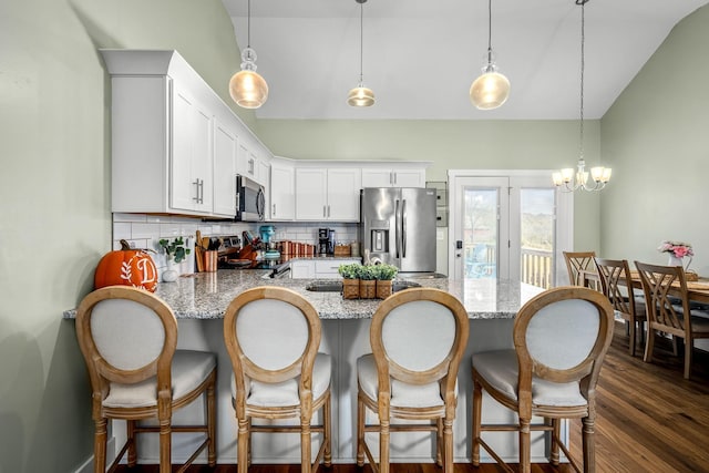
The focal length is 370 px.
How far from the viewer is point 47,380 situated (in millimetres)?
1571

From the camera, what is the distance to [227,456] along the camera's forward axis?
6.37 feet

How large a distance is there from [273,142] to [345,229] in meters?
1.56

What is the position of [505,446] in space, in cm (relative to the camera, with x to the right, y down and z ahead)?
(82, 114, 199)

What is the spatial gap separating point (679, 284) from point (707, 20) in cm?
268

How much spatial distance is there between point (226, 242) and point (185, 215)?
142 centimetres

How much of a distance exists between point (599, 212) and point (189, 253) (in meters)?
5.26

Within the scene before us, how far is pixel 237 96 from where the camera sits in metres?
2.04

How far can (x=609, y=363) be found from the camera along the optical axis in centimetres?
333

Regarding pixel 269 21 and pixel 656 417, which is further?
pixel 269 21

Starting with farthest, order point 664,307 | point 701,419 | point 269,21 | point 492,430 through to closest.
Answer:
point 269,21 → point 664,307 → point 701,419 → point 492,430

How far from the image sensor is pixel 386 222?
4.50 metres

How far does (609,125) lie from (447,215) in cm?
248

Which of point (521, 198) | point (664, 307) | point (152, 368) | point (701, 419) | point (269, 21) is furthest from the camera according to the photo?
point (521, 198)

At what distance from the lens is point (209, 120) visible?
2.50m

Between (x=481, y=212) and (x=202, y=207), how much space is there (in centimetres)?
391

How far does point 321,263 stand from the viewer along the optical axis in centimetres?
446

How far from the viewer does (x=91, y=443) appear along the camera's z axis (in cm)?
186

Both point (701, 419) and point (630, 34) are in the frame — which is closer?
point (701, 419)

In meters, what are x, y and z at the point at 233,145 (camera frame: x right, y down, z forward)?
(-1.01, -0.76, 3.05)

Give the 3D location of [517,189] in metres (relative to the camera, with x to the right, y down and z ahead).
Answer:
(2.27, -0.65, 5.09)

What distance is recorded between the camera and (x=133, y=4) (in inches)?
85.0
